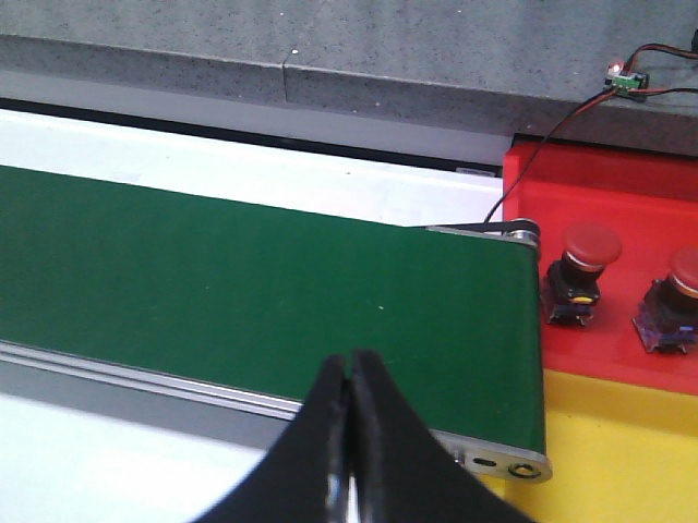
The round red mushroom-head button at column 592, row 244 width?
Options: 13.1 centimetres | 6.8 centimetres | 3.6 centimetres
3.6 centimetres
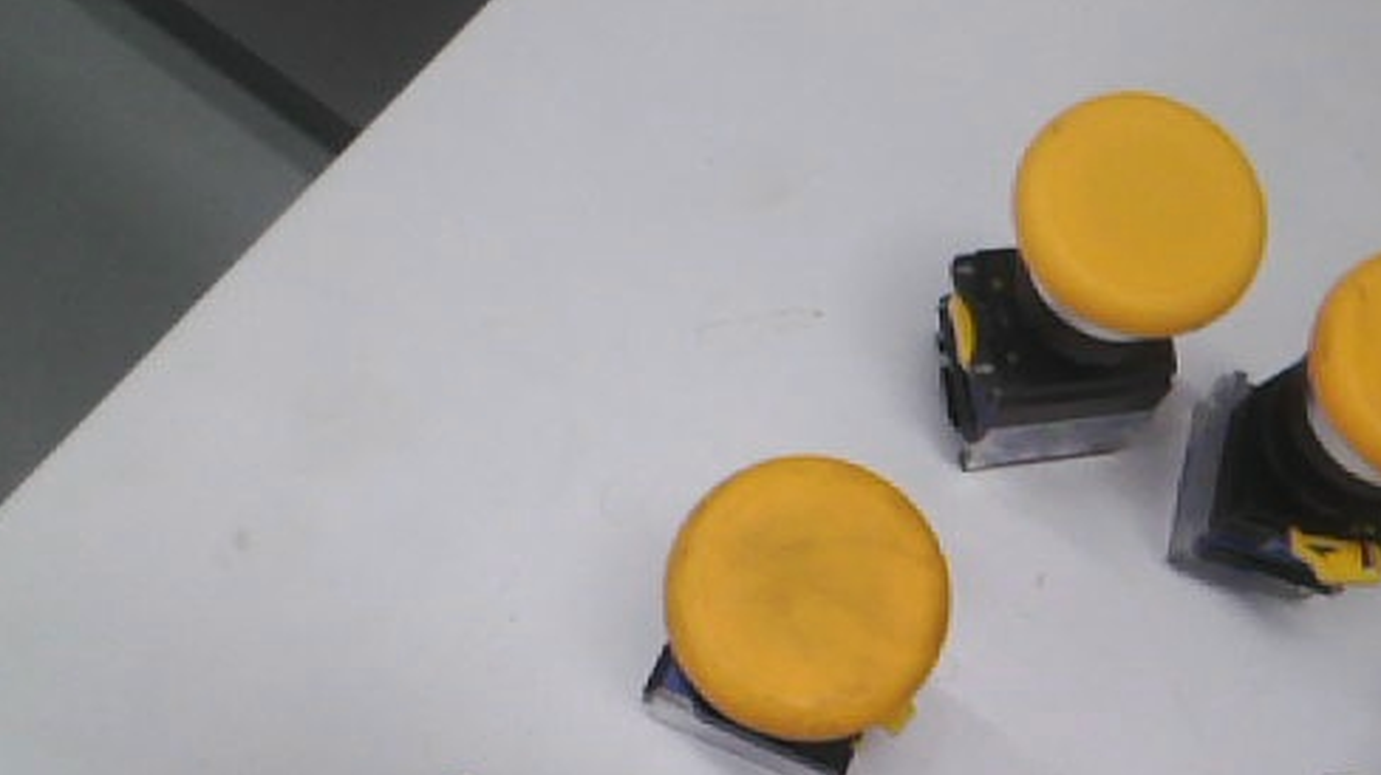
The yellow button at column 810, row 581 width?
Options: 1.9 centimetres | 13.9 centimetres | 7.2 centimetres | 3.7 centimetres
3.7 centimetres
